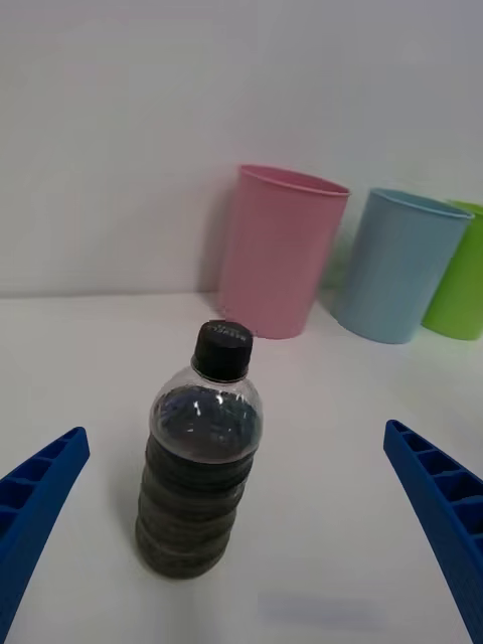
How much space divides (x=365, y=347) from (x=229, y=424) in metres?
0.447

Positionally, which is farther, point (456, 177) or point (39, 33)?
point (456, 177)

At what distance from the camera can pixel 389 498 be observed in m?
0.365

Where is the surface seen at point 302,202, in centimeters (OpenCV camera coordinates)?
(7.7, -15.0, 48.9)

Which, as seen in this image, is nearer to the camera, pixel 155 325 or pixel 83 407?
pixel 83 407

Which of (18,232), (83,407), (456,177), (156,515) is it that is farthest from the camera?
(456,177)

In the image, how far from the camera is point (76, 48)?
1.470ft

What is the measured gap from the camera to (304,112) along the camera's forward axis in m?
0.592

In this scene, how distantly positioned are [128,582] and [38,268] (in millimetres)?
430

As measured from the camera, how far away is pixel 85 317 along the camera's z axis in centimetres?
53.9

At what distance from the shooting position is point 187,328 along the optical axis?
0.566 m

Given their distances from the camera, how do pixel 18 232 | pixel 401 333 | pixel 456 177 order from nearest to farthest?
pixel 18 232 → pixel 401 333 → pixel 456 177

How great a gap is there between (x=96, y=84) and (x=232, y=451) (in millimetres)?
470

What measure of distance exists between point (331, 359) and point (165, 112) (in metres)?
0.404

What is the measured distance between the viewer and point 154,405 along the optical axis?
23.4 centimetres

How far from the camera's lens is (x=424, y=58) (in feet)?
2.058

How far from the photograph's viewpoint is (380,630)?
26.6cm

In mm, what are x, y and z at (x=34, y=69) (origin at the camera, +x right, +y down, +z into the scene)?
(-232, -287, 443)

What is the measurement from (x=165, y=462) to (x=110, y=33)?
19.14 inches

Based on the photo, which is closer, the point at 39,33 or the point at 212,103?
the point at 39,33

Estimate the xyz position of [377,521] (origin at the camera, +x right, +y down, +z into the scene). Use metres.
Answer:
(0.119, 0.171, 0.340)

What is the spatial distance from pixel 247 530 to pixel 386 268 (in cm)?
43.4

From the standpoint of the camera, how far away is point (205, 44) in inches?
19.58
